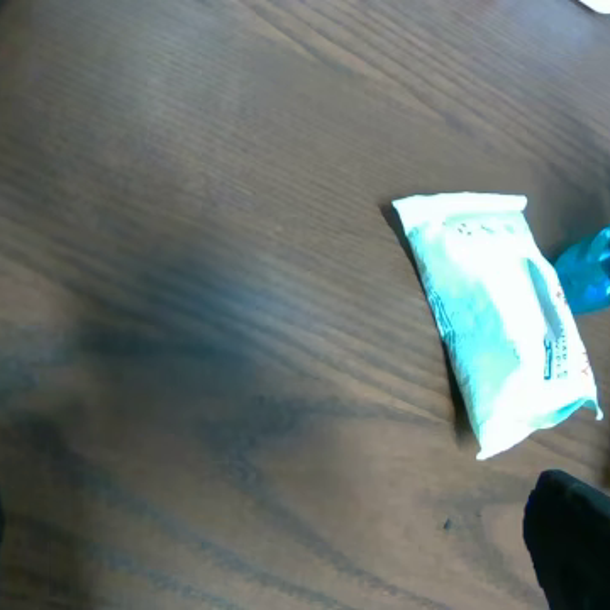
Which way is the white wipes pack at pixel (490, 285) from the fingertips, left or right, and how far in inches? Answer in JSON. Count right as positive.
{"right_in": 4.0}

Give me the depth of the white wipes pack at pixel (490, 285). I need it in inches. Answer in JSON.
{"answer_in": 9.5}

